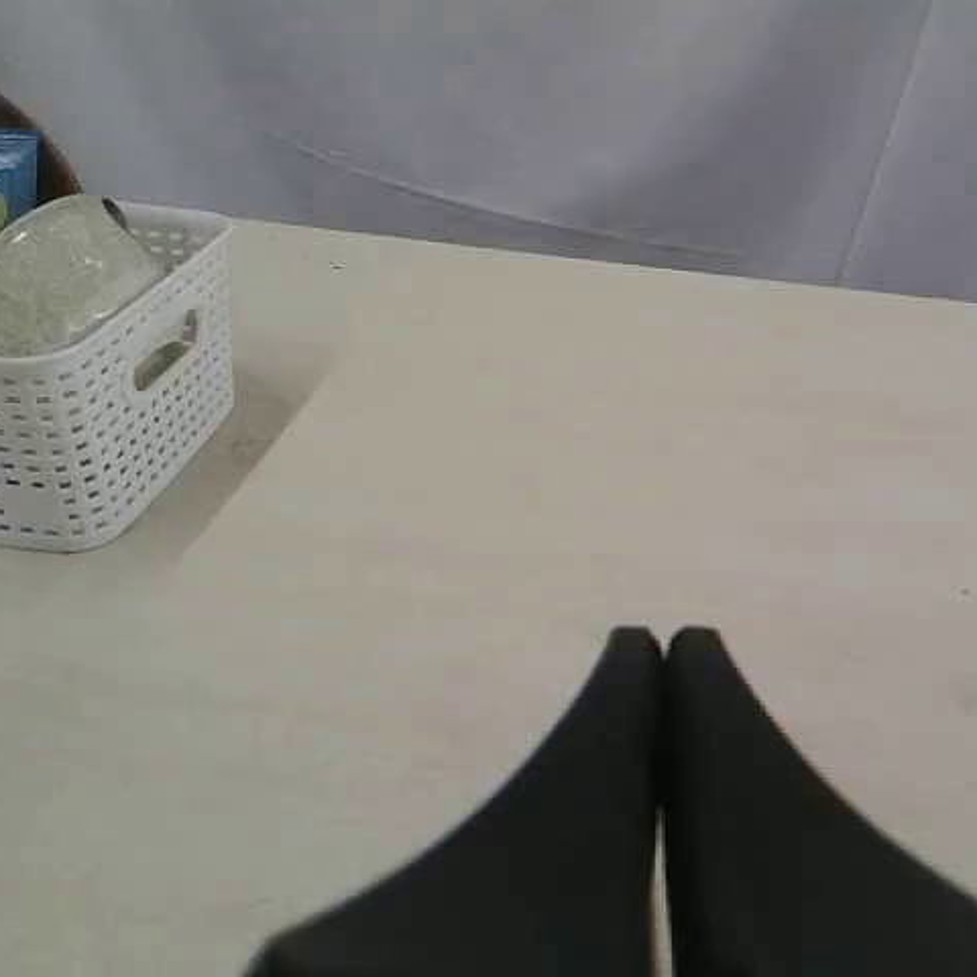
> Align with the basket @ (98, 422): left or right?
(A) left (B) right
A
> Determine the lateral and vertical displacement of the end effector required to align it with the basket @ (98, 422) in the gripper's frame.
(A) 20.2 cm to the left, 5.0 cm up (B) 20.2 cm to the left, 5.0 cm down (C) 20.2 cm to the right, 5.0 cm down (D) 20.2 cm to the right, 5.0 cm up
B
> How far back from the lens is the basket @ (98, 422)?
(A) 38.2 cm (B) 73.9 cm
A
